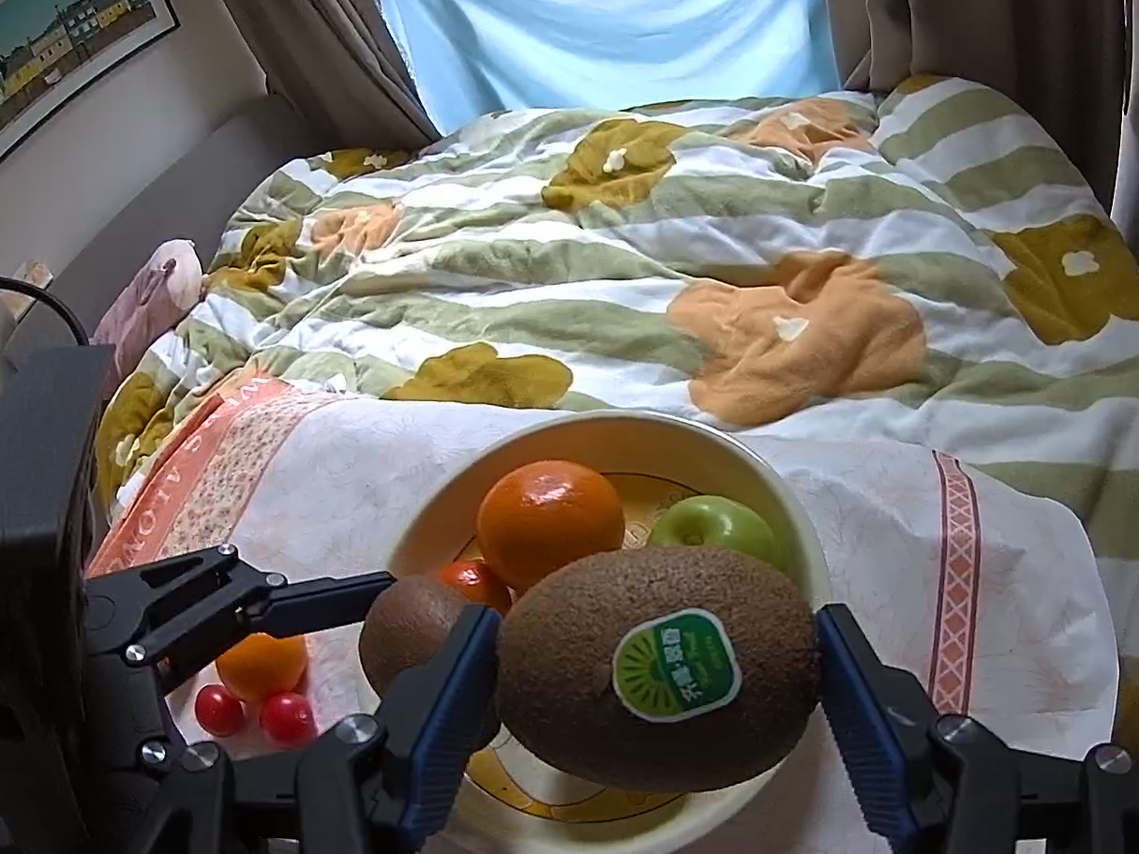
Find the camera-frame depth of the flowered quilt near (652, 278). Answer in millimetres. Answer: 672 mm.
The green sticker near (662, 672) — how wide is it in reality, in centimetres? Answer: 2.1 cm.
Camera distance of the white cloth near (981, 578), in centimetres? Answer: 20.6 cm.
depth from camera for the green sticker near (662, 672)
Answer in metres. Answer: 0.090 m.
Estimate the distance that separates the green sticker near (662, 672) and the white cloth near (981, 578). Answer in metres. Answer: 0.177 m.
